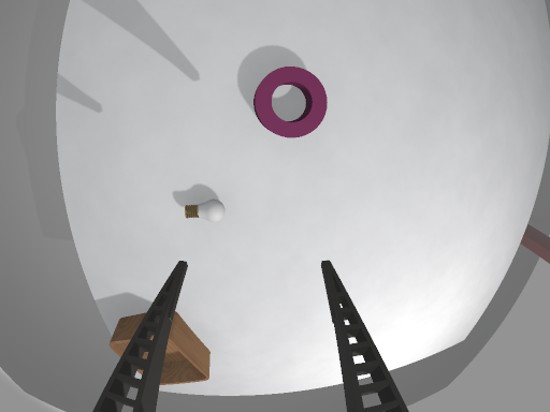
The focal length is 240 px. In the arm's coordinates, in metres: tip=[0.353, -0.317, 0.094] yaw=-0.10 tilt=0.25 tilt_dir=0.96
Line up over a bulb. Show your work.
Bulb: pixel (206, 210)
Where the gripper would land: (246, 202)
Gap right in the image ≈ -0.034 m
Gap up in the image ≈ 0.002 m
Image right, in the arm's axes = (cos(yaw), sin(yaw)) = (cos(-0.10), sin(-0.10)) = (0.995, -0.100)
Image up, in the arm's axes = (-sin(yaw), cos(yaw)) = (0.100, 0.995)
Move = gap right · image right + gap up · image up = -0.034 · (0.995, -0.100) + 0.002 · (0.100, 0.995) = (-0.034, 0.005) m
Goal = tip + move = (0.353, -0.317) + (-0.034, 0.005) = (0.319, -0.312) m
Distance to move = √((-0.034)² + 0.005²) = 0.034 m
Lined up to begin with (within 0.02 m)? 0.034 ≥ 0.02, so no
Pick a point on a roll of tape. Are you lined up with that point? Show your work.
Roll of tape: pixel (309, 93)
Where the gripper would land: (246, 202)
Gap right in the image ≈ 0.052 m
Gap up in the image ≈ 0.095 m
Image right, in the arm's axes = (cos(yaw), sin(yaw)) = (cos(-0.10), sin(-0.10)) = (0.995, -0.100)
Image up, in the arm's axes = (-sin(yaw), cos(yaw)) = (0.100, 0.995)
Move = gap right · image right + gap up · image up = 0.052 · (0.995, -0.100) + 0.095 · (0.100, 0.995) = (0.061, 0.089) m
Goal = tip + move = (0.353, -0.317) + (0.061, 0.089) = (0.414, -0.228) m
Distance to move = √(0.061² + 0.089²) = 0.108 m
Lined up (within 0.02 m)? 0.108 ≥ 0.02, so no
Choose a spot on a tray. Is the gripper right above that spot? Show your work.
Tray: pixel (173, 358)
Where the gripper would land: (246, 202)
Gap right in the image ≈ -0.128 m
Gap up in the image ≈ -0.239 m
Image right, in the arm's axes = (cos(yaw), sin(yaw)) = (cos(-0.10), sin(-0.10)) = (0.995, -0.100)
Image up, in the arm's axes = (-sin(yaw), cos(yaw)) = (0.100, 0.995)
Move = gap right · image right + gap up · image up = -0.128 · (0.995, -0.100) + (-0.239) · (0.100, 0.995) = (-0.151, -0.225) m
Goal = tip + move = (0.353, -0.317) + (-0.151, -0.225) = (0.202, -0.542) m
Distance to move = √((-0.151)² + (-0.225)²) = 0.271 m
Lined up (within 0.02 m)? 0.271 ≥ 0.02, so no
